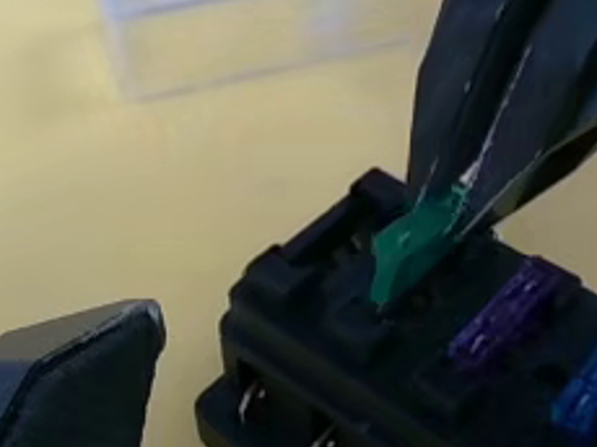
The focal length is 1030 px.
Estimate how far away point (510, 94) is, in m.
0.129
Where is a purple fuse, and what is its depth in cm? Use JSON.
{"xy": [523, 300], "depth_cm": 13.7}
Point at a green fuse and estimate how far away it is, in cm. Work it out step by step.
Pixel: (419, 240)
Edges: (374, 277), (461, 207)
Size in pixels = sqrt((461 - 374)^2 + (277 - 207)^2) = 112 px
Actual size ≈ 1.5 cm
Distance = focal length * actual size / size in pixels = 1030 * 1.5 / 112 = 13.8 cm
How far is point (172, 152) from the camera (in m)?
0.209
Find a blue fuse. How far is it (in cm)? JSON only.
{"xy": [585, 398], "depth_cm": 12.8}
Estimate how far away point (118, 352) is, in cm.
9.2
